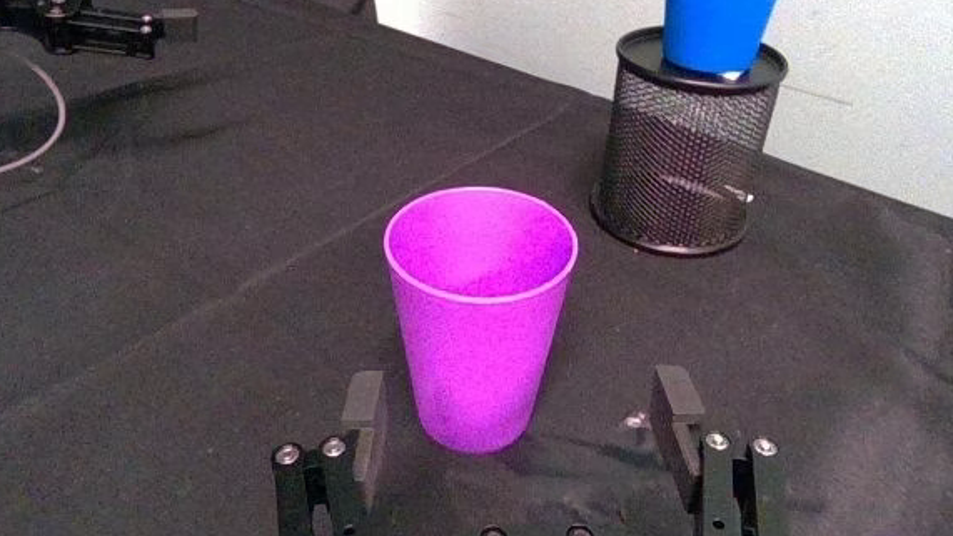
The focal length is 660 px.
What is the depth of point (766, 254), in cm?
35.1
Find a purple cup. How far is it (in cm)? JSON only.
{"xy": [483, 311], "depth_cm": 18.8}
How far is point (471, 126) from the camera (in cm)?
47.6
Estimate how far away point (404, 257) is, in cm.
22.8
